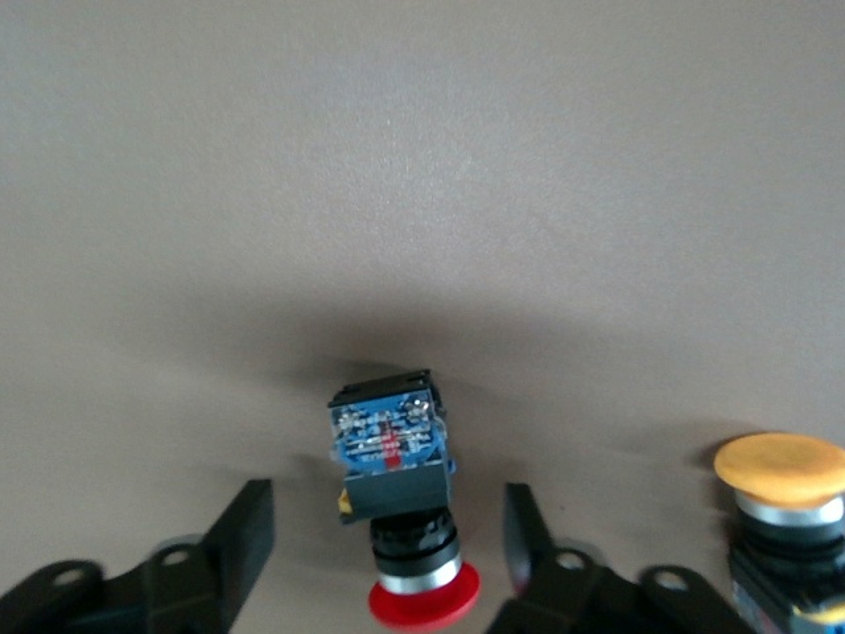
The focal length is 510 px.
Quick one: is the orange-yellow-capped button located at [782, 469] leftward of the tool tip?
Options: Yes | No
No
To have my jaws aim straight at the orange-yellow-capped button located at [782, 469], which way in my camera view: up or down?
Options: up | down
up
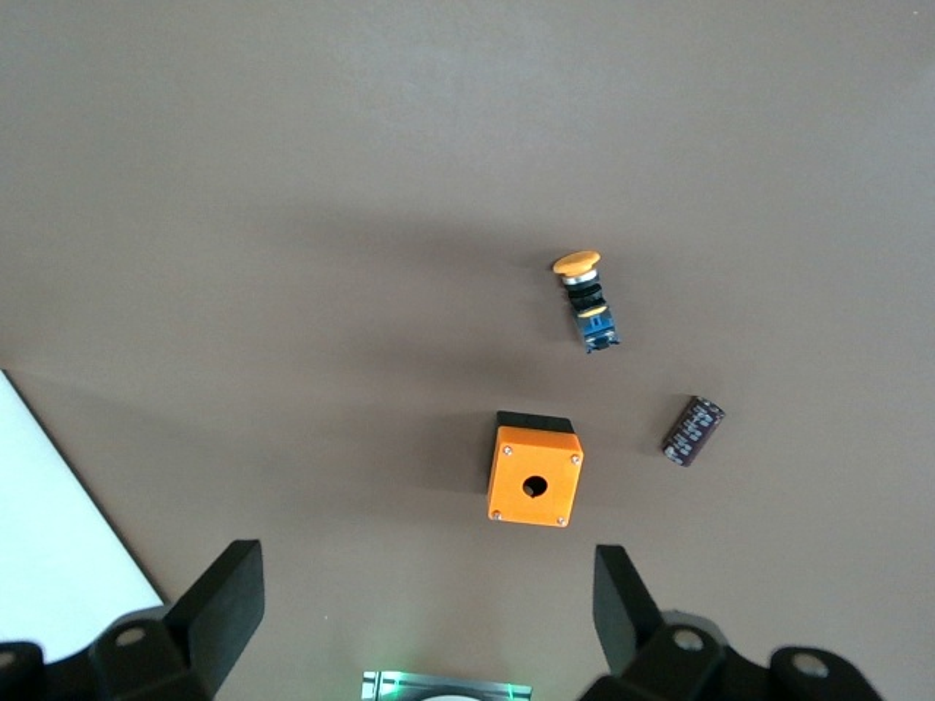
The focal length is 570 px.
Quick one: is the orange box located at [536, 451] leftward of the tool tip?
Options: No | Yes
No
